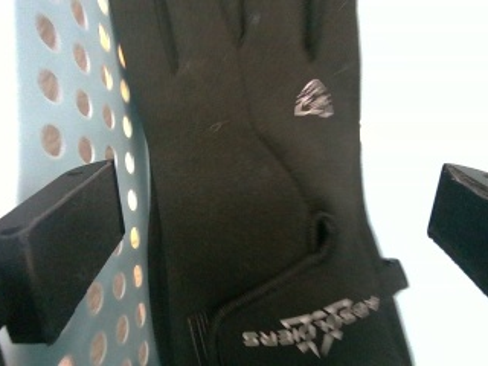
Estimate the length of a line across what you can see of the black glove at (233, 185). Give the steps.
Real span ~ 8.0 cm
Opposite edges: (152, 197), (359, 169)
Span in pixels = sqrt((359 - 152)**2 + (197 - 169)**2) = 209 px
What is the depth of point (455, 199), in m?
0.074
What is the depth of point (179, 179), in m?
0.119
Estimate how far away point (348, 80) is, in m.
0.129
